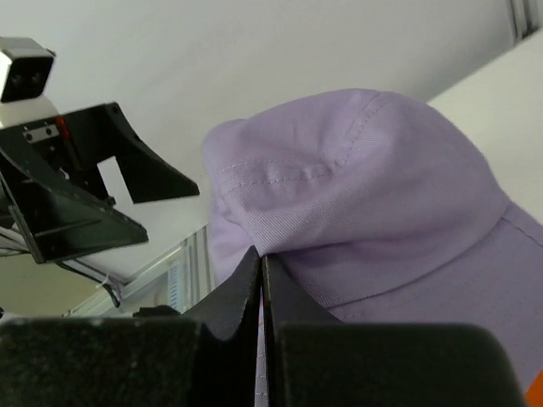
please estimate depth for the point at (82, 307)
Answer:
88.5 cm
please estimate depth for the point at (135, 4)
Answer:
55.7 cm
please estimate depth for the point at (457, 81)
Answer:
76.3 cm
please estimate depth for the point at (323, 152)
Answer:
16.5 cm
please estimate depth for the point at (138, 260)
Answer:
90.5 cm
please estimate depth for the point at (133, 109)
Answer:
66.1 cm
